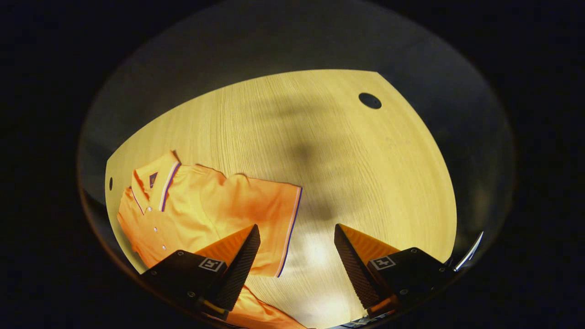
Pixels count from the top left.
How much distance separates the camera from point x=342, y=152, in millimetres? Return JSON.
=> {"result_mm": 214}
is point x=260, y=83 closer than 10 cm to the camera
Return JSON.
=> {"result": false}
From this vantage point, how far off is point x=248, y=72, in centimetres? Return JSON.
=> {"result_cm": 24.9}
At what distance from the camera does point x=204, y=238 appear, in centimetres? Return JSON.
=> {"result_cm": 16.8}
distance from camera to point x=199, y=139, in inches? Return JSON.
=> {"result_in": 8.8}
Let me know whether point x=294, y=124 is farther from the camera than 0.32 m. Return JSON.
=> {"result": false}
